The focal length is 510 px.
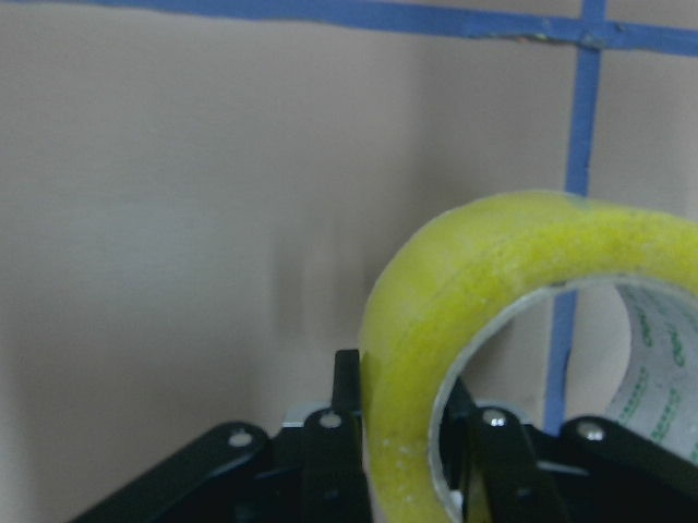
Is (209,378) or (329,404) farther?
(209,378)

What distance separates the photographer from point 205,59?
0.17 meters

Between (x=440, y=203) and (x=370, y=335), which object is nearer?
(x=370, y=335)

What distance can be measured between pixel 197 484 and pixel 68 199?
121 millimetres

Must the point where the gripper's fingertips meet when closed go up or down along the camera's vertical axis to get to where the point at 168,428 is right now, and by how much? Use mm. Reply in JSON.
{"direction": "down", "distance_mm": 25}

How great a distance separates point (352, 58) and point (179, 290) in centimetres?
10.3

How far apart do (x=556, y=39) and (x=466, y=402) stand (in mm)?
140

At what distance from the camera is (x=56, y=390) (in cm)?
18.3

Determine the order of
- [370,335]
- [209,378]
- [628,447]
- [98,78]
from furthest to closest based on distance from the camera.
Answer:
[209,378], [98,78], [370,335], [628,447]

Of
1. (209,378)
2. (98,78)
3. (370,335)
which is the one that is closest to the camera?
(370,335)

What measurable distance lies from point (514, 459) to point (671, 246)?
59 millimetres

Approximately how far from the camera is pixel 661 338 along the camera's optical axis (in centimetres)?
16.4

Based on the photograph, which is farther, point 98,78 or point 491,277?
point 98,78

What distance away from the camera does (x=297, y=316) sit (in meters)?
0.19

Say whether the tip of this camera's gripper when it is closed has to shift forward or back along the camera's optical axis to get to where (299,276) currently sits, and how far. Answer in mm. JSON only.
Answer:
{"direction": "forward", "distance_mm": 30}

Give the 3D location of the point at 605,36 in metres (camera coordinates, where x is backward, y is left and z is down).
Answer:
(-0.191, -0.093, -0.084)

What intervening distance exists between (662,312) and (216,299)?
0.15 m

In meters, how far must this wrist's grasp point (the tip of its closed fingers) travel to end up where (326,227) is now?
0.06

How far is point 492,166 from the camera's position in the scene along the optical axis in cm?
19.3

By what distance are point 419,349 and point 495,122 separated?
110mm

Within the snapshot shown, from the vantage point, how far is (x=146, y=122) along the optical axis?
0.17m

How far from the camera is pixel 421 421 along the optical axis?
119 mm

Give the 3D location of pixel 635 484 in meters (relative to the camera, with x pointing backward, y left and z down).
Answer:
(-0.094, -0.051, 0.042)

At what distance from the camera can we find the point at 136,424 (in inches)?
7.48

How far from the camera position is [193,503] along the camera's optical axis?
0.318 ft

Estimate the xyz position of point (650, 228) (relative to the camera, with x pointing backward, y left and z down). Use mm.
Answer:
(-112, -65, -7)

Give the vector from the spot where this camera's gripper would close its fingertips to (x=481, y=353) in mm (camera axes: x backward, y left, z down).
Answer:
(-46, -38, -1)
